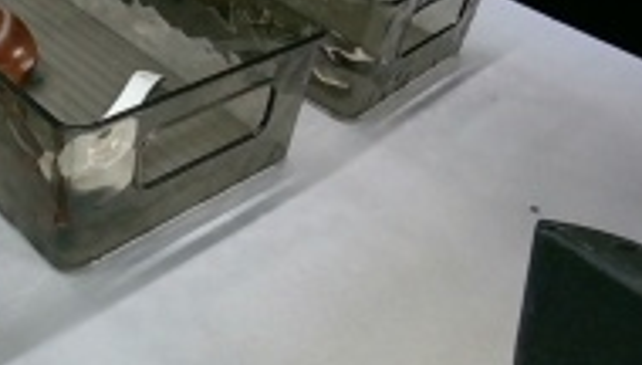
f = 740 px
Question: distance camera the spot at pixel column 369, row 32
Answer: From where the picture was taken, the spot at pixel column 369, row 32 is about 0.405 meters away.

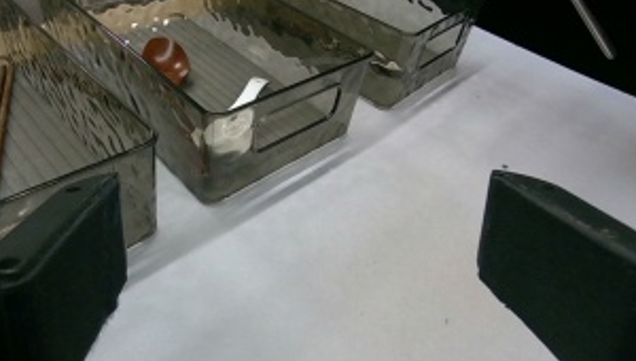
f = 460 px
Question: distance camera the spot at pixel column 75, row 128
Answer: From where the picture was taken, the spot at pixel column 75, row 128 is about 0.320 meters away.

